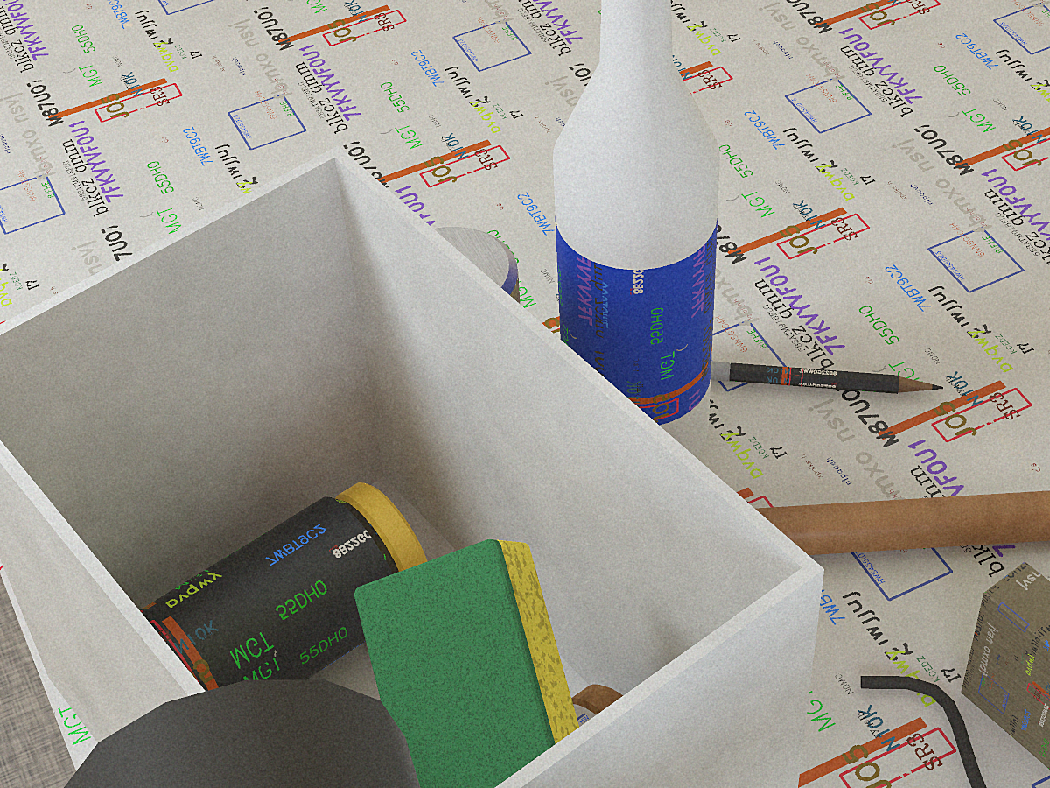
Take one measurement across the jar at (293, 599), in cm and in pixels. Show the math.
Physical size ~ 6.7 cm
Edges: (256, 538), (332, 662)
Size in pixels = sqrt((332 - 256)**2 + (662 - 538)**2) = 145 px
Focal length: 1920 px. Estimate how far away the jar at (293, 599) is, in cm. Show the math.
Distance from the camera = focal length * physical size / size in pixels = 1920 * 6.7 / 145 = 88.7 cm
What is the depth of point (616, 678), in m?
0.870
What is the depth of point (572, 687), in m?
0.901
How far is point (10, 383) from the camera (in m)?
0.787
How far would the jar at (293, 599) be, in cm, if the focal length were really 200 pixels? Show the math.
Distance from the camera = focal length * physical size / size in pixels = 200 * 6.7 / 145 = 9.2 cm
